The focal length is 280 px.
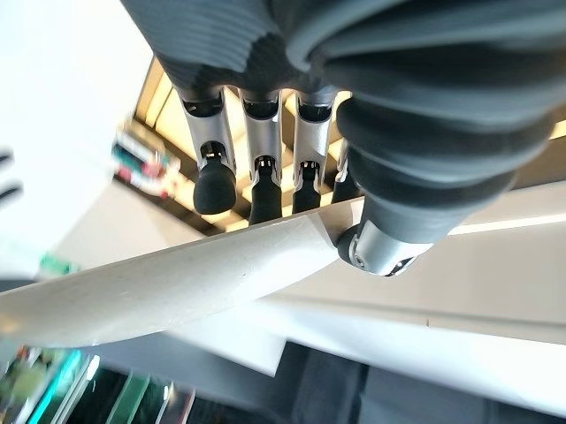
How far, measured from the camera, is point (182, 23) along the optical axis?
70 mm

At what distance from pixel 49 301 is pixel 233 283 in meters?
0.057

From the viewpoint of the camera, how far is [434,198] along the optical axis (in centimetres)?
6.1

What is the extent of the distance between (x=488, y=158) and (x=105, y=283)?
0.352 feet

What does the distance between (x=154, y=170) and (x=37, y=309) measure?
2.906 ft

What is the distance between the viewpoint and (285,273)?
0.399 ft

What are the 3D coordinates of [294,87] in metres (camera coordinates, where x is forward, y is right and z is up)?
(0.106, 0.002, 0.053)

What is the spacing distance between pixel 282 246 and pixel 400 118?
0.068 metres

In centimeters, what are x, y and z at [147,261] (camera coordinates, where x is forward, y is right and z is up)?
(9.2, -4.7, -1.1)

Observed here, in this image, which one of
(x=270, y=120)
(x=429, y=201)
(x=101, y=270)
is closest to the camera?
(x=429, y=201)

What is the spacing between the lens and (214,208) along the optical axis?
0.125m

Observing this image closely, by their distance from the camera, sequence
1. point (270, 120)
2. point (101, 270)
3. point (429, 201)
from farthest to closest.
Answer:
1. point (270, 120)
2. point (101, 270)
3. point (429, 201)

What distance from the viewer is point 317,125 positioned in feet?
0.455

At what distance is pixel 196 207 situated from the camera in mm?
125

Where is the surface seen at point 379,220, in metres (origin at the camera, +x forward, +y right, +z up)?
(0.078, 0.025, 0.002)

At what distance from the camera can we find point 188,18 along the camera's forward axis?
6.8 centimetres

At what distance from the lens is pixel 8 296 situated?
0.086 metres

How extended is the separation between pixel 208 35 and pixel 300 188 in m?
0.094

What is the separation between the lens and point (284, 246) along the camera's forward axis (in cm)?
11.3

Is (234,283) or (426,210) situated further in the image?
(234,283)

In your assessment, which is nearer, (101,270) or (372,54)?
(372,54)

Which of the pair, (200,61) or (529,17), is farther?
(200,61)

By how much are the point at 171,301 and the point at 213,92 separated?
0.079 metres
